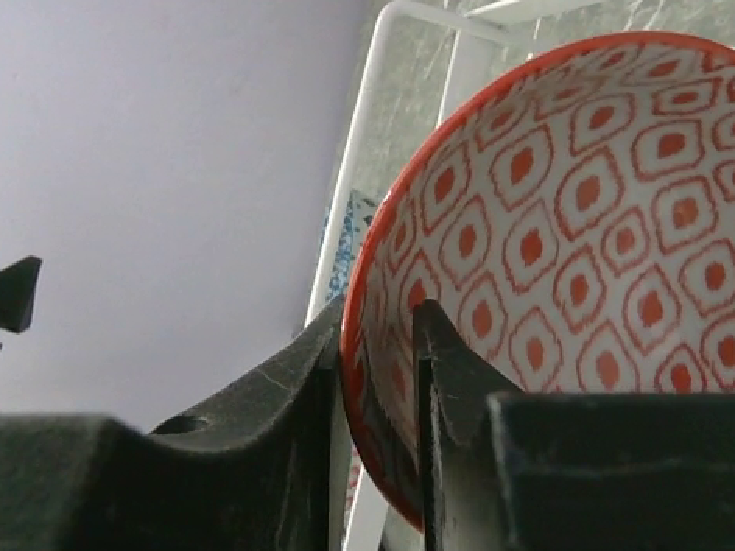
The camera is separated from the red-patterned bowl at (634, 223) by 15.3 centimetres.
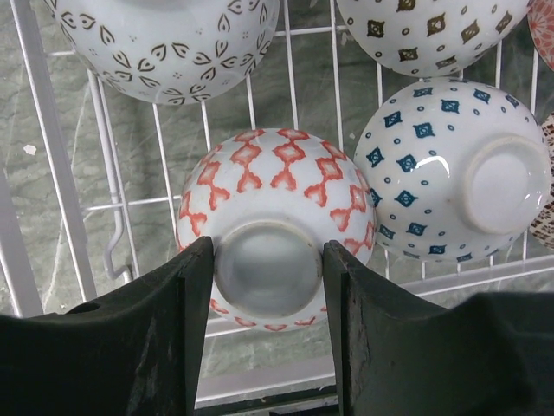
The camera is separated from the black-and-white bowl at (164, 35) by 14.2 centimetres.
